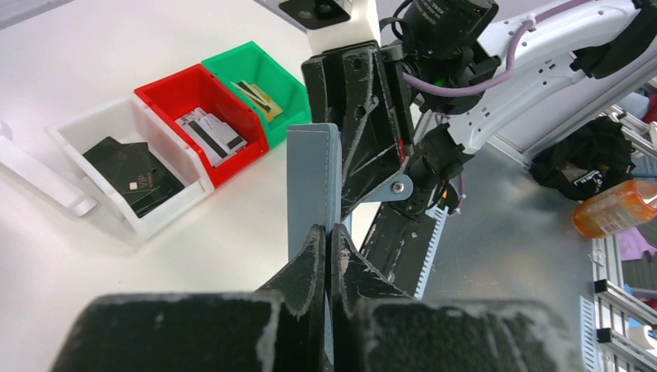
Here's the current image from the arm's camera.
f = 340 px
the white bin seen at (124, 120) measured width (inches): 4.7
the white bin seen at (124, 120) vs the green plastic bin seen at (245, 63) nearer: white bin
approx. length of the white bin seen at (124, 120) (inches): 7.3
